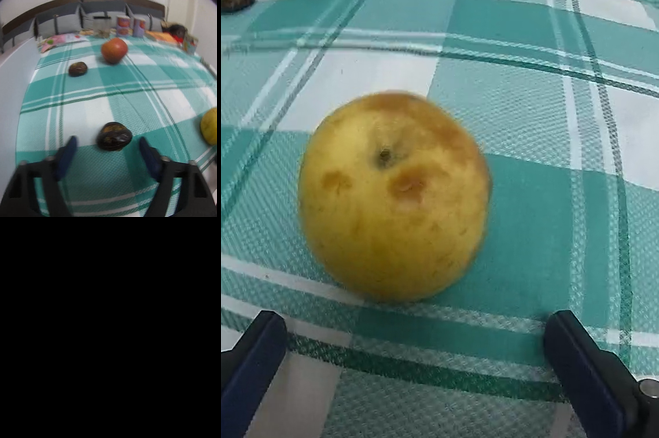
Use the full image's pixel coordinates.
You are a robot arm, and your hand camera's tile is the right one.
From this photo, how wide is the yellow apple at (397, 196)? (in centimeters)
5.6 cm
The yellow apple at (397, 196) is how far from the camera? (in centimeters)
9.1 cm
